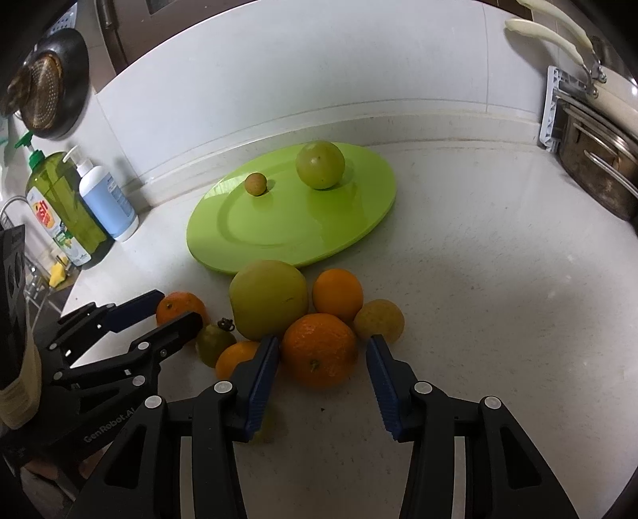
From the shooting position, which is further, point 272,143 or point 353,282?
point 272,143

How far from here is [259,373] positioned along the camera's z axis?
0.088 meters

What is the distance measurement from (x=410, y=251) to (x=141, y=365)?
0.192 m

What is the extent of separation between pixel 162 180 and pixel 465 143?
47.1cm

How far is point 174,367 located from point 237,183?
219 millimetres

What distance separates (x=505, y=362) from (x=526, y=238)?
0.123 meters

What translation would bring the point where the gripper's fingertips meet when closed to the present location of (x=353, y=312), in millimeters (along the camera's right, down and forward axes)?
(16, -15, 7)

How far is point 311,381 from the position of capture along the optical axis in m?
0.111

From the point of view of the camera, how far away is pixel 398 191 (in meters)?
0.228

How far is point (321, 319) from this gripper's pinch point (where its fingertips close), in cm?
1.6

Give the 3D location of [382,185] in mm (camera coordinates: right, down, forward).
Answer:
(54, -80, 208)

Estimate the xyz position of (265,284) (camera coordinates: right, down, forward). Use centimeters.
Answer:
(-3.1, 0.6, 13.0)

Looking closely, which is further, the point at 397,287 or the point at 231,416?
the point at 397,287

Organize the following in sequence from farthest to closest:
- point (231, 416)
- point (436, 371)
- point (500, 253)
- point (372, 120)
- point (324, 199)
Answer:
point (372, 120)
point (324, 199)
point (500, 253)
point (436, 371)
point (231, 416)

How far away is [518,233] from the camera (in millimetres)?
168

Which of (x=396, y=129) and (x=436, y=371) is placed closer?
(x=436, y=371)

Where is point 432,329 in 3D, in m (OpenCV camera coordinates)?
(0.068, 0.034, 0.139)

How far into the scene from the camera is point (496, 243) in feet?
0.549

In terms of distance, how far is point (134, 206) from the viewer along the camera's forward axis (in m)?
0.339

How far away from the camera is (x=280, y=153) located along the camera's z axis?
11.63 inches

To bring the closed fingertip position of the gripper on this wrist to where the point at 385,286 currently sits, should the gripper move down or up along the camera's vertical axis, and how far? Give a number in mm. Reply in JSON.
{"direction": "up", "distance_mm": 28}

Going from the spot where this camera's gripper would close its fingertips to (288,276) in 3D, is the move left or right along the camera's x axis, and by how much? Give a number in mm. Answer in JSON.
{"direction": "left", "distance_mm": 20}

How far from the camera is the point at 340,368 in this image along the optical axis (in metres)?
0.111

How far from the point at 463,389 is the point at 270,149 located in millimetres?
340

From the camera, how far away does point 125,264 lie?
260mm

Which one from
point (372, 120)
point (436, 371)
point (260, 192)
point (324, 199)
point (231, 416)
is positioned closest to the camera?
point (231, 416)

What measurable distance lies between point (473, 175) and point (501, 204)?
5.6 cm
